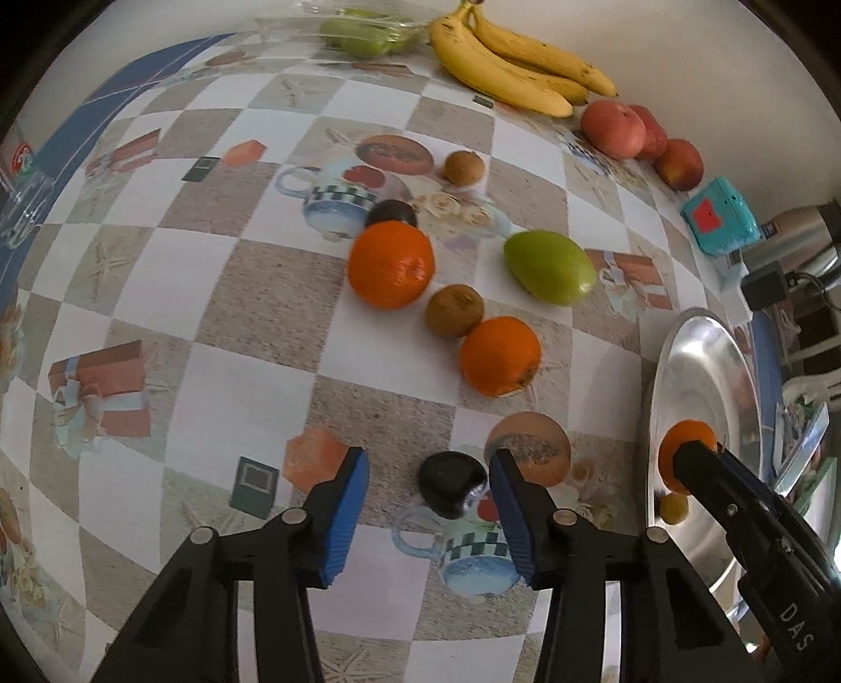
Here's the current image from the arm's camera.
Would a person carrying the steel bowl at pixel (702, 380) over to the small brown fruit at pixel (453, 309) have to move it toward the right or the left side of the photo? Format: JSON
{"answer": "left"}
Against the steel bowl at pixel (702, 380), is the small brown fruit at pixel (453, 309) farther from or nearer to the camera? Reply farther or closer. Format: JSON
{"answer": "closer"}
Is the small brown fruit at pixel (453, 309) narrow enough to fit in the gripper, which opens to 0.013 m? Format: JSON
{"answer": false}
